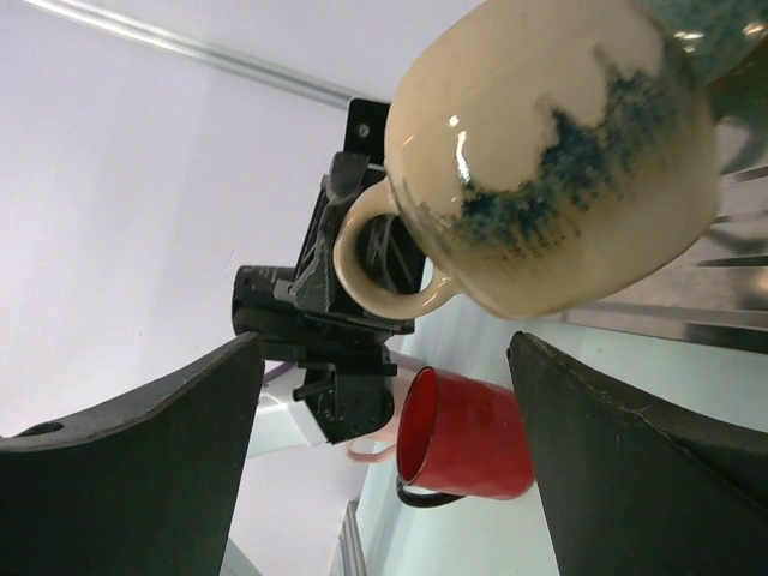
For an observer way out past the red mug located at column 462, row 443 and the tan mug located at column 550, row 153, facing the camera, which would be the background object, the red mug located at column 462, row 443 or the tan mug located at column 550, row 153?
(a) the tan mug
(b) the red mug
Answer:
a
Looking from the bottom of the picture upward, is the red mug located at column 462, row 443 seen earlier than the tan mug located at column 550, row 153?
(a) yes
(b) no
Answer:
a
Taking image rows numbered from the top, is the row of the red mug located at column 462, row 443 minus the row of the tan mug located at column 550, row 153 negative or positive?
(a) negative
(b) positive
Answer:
b
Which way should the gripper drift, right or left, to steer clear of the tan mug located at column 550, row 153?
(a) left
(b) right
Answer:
a
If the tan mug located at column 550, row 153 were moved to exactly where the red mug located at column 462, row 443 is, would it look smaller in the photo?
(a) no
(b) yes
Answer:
b
